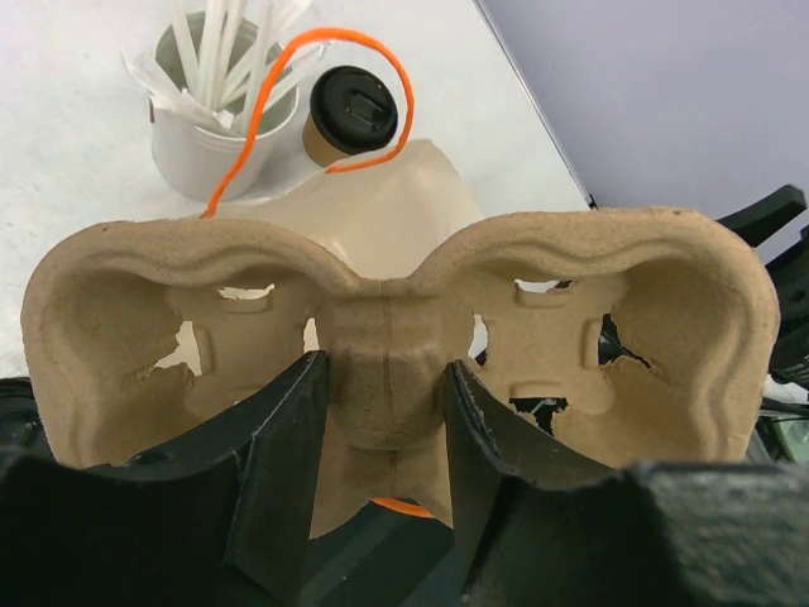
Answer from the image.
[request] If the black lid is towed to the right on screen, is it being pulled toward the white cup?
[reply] No.
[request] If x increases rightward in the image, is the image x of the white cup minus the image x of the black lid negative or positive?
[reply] Negative.
